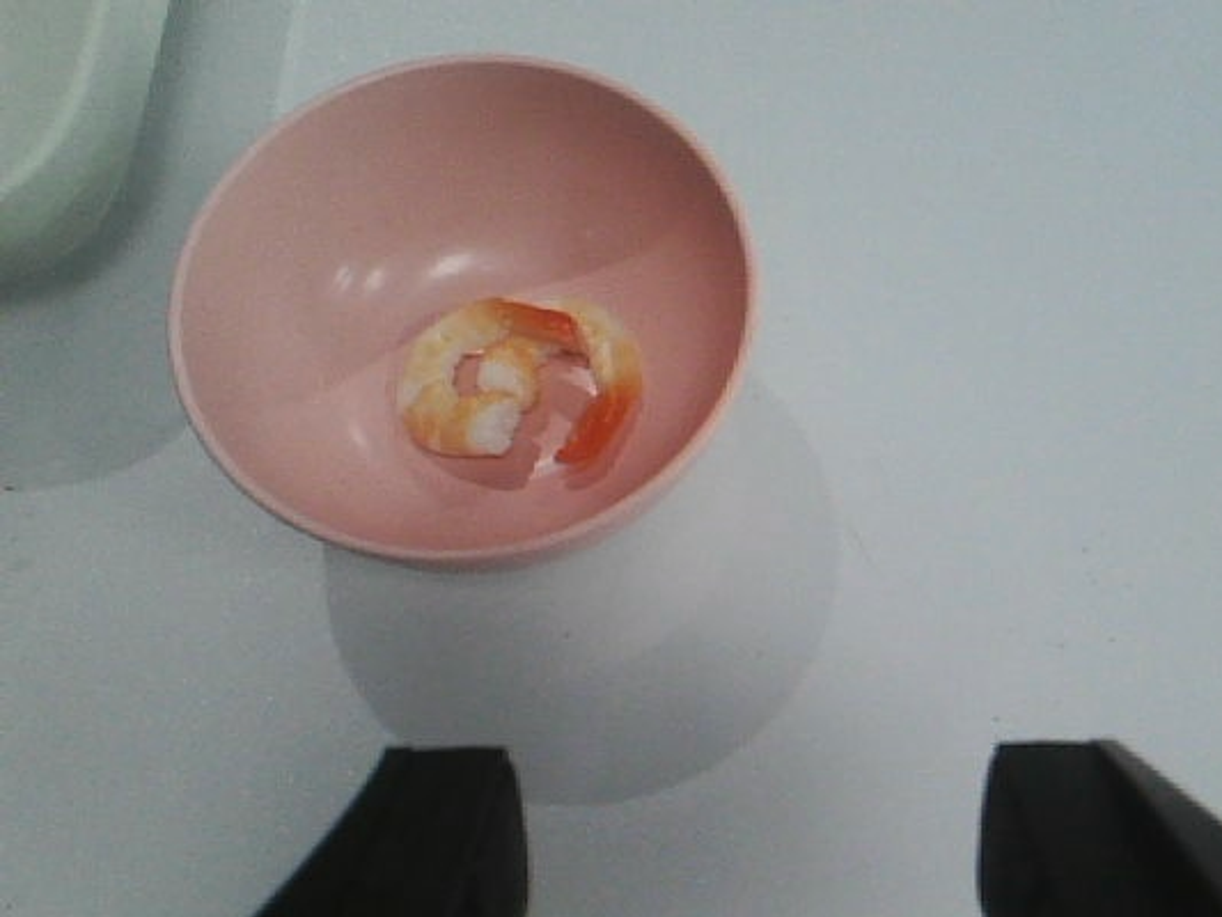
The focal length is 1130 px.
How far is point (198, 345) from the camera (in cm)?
26.0
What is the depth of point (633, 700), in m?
0.293
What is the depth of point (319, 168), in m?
0.286
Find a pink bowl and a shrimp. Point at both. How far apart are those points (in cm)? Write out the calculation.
Pink bowl: pixel (445, 182), depth ≈ 30.4 cm
Shrimp: pixel (500, 342), depth ≈ 30.5 cm
Difference in the image plane ≈ 4.5 cm
Depth difference = 30.5 − 30.4 = 0.1 cm
Distance = √(difference in the image plane² + depth difference²) = √(4.5² + 0.1²) = 4.5 cm
